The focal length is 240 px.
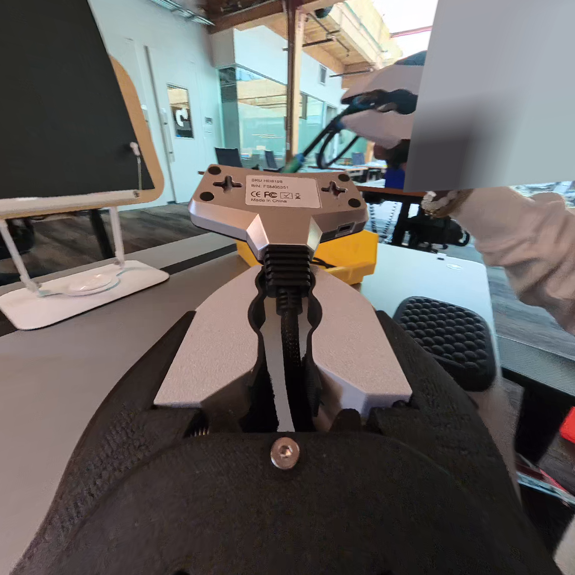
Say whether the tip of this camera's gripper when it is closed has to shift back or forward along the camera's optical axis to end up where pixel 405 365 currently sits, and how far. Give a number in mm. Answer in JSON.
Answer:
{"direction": "back", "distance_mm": 71}

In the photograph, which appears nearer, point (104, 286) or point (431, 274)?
point (104, 286)

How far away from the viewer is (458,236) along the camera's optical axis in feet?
6.283

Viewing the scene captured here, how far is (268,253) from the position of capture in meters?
0.116

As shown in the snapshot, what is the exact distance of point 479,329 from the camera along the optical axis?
34.1 cm

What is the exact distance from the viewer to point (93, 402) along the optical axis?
244mm

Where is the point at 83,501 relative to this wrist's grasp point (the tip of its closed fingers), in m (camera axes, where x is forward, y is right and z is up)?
(-0.097, -0.038, -0.051)

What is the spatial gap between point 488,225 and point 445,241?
198.3 centimetres

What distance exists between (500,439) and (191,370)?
29.8cm

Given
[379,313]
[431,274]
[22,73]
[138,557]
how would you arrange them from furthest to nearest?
1. [431,274]
2. [22,73]
3. [379,313]
4. [138,557]

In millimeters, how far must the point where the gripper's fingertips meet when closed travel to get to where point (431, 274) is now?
528

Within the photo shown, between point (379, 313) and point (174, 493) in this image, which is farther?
point (379, 313)

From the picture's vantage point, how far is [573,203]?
3.732 meters

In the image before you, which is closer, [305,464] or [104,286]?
[305,464]

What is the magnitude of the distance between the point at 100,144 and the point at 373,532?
0.544 meters

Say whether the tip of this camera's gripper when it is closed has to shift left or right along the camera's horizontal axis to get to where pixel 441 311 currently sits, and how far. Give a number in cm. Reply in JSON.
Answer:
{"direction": "right", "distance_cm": 24.2}

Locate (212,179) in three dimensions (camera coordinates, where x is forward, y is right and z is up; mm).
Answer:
(134, -42, 60)

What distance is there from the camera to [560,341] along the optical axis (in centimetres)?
146.3

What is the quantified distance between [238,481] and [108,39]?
18.125 feet

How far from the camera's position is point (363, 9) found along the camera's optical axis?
4.432m

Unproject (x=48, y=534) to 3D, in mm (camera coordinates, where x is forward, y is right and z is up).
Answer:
(43, -42, -44)

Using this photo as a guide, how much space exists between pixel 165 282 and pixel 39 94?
311 mm

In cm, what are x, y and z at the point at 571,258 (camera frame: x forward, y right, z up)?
(28.1, 33.1, 3.4)

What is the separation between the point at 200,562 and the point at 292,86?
5.303m

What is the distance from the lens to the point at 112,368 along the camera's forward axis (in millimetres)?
284

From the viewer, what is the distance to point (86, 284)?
434mm

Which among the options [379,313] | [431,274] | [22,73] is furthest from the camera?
[431,274]
